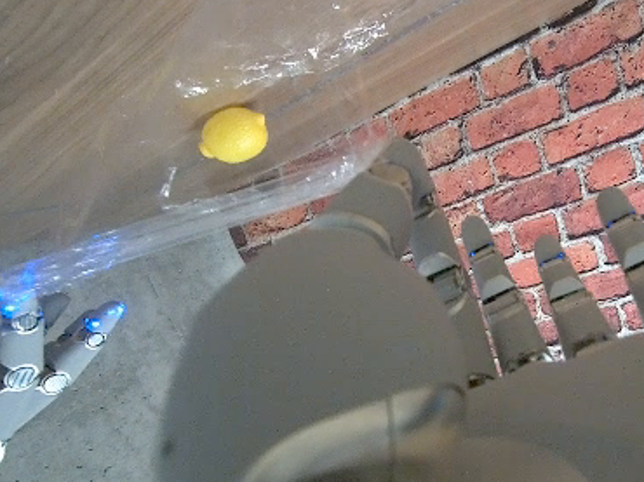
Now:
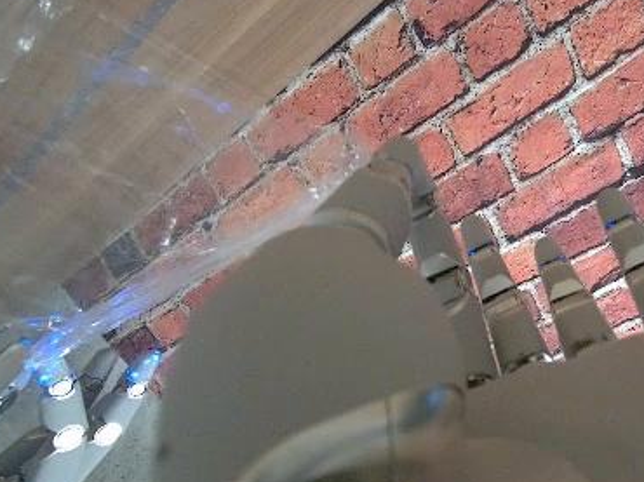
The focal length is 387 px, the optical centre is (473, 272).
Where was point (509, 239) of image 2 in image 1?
[568, 236]
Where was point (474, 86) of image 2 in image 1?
[568, 114]
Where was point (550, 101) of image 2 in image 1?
[624, 137]
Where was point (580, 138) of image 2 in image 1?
[642, 170]
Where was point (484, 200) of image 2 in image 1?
[556, 202]
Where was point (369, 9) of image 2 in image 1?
[502, 44]
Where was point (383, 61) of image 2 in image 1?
[503, 83]
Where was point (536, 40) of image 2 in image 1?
[623, 90]
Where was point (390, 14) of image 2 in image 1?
[517, 50]
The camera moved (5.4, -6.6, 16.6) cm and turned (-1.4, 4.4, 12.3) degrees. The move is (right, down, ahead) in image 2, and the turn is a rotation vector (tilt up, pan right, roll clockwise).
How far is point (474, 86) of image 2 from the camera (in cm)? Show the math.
Same point in image 1: (568, 114)
Lens distortion: small, but non-square pixels can throw off triangulation
Depth: about 52.9 cm
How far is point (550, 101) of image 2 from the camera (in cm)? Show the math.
Same point in image 1: (624, 137)
Lens distortion: small, but non-square pixels can throw off triangulation
Depth: about 52.5 cm
